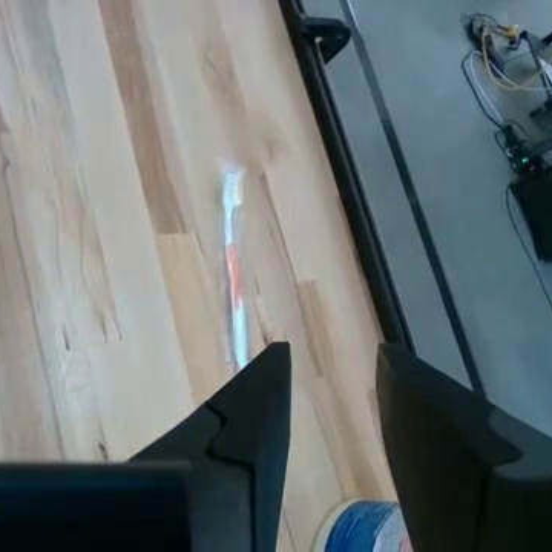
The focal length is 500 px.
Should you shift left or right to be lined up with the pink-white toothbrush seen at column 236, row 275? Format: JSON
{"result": "left"}
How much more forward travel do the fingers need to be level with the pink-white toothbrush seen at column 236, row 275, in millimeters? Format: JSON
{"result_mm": 310}
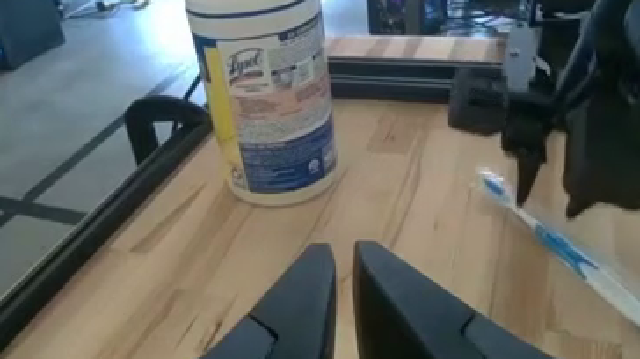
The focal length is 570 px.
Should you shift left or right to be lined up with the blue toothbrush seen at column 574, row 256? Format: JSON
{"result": "right"}
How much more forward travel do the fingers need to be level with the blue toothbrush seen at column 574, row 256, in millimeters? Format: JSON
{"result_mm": 260}
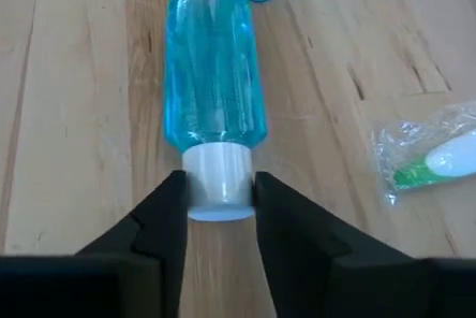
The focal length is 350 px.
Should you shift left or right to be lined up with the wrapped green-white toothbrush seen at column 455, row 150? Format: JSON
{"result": "right"}
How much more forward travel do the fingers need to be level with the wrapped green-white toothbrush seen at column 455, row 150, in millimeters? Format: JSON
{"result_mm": 10}
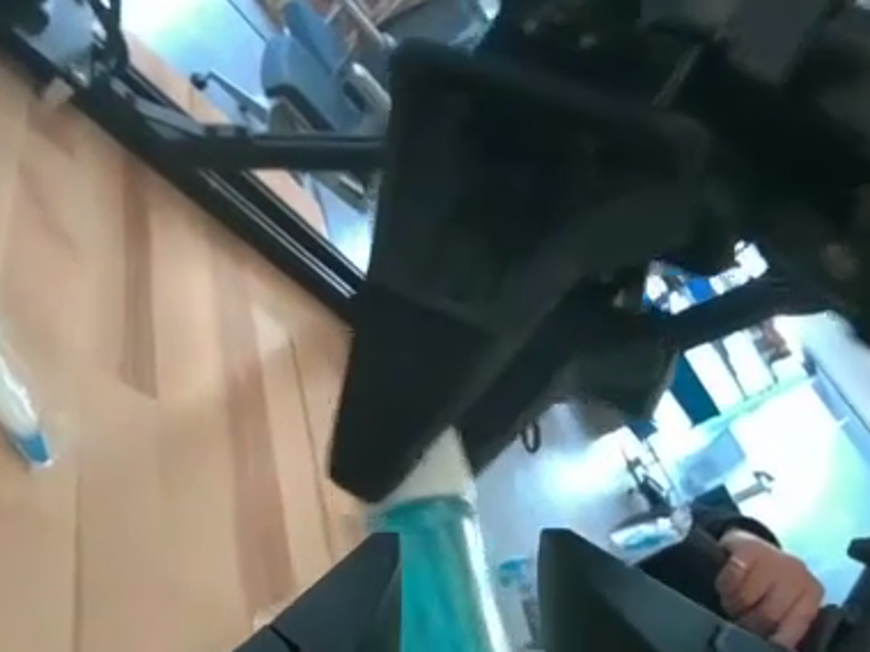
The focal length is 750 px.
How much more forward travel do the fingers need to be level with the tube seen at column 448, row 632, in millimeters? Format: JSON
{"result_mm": 5}
